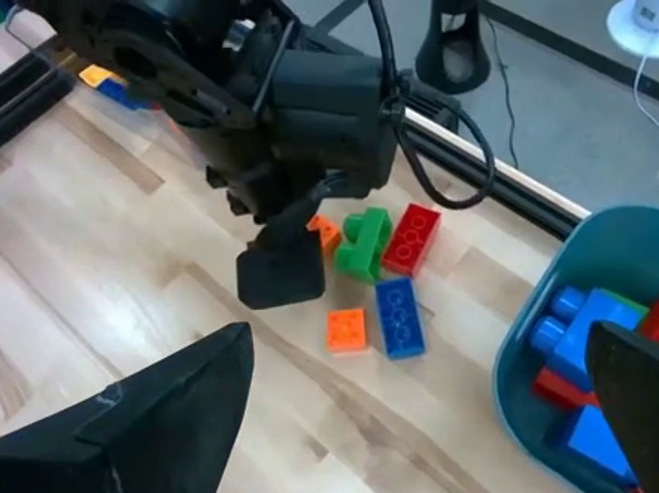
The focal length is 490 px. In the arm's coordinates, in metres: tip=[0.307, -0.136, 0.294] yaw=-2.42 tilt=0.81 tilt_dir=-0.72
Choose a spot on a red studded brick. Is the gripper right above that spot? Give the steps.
Red studded brick: pixel (412, 237)
Spot straight below the gripper: (449, 452)
Error right in the picture ≈ -0.025 m
Error up in the picture ≈ 0.183 m
Picture right, in the arm's axes = (cos(yaw), sin(yaw)) = (cos(-2.42), sin(-2.42)) = (-0.751, -0.661)
Picture up, in the arm's axes = (-sin(yaw), cos(yaw)) = (0.661, -0.751)
Move = error right × picture right + error up × picture up = -0.025 × (-0.751, -0.661) + 0.183 × (0.661, -0.751) = (0.140, -0.121) m
Goal = tip + move = (0.307, -0.136) + (0.140, -0.121) = (0.447, -0.257) m
Distance to move = √(0.140² + (-0.121)²) = 0.185 m
Lined up (within 0.02 m)? 0.185 ≥ 0.02, so no
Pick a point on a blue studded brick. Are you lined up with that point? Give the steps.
Blue studded brick: pixel (400, 316)
Spot straight below the gripper: (449, 452)
Error right in the picture ≈ -0.037 m
Error up in the picture ≈ 0.107 m
Picture right, in the arm's axes = (cos(yaw), sin(yaw)) = (cos(-2.42), sin(-2.42)) = (-0.751, -0.661)
Picture up, in the arm's axes = (-sin(yaw), cos(yaw)) = (0.661, -0.751)
Move = error right × picture right + error up × picture up = -0.037 × (-0.751, -0.661) + 0.107 × (0.661, -0.751) = (0.099, -0.056) m
Goal = tip + move = (0.307, -0.136) + (0.099, -0.056) = (0.406, -0.192) m
Distance to move = √(0.099² + (-0.056)²) = 0.114 m
Lined up (within 0.02 m)? 0.114 ≥ 0.02, so no
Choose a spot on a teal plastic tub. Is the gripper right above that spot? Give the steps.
Teal plastic tub: pixel (656, 283)
Spot straight below the gripper: (449, 452)
Error right in the picture ≈ 0.163 m
Error up in the picture ≈ 0.116 m
Picture right, in the arm's axes = (cos(yaw), sin(yaw)) = (cos(-2.42), sin(-2.42)) = (-0.751, -0.661)
Picture up, in the arm's axes = (-sin(yaw), cos(yaw)) = (0.661, -0.751)
Move = error right × picture right + error up × picture up = 0.163 × (-0.751, -0.661) + 0.116 × (0.661, -0.751) = (-0.046, -0.195) m
Goal = tip + move = (0.307, -0.136) + (-0.046, -0.195) = (0.261, -0.331) m
Distance to move = √((-0.046)² + (-0.195)²) = 0.200 m
Lined up (within 0.02 m)? 0.200 ≥ 0.02, so no
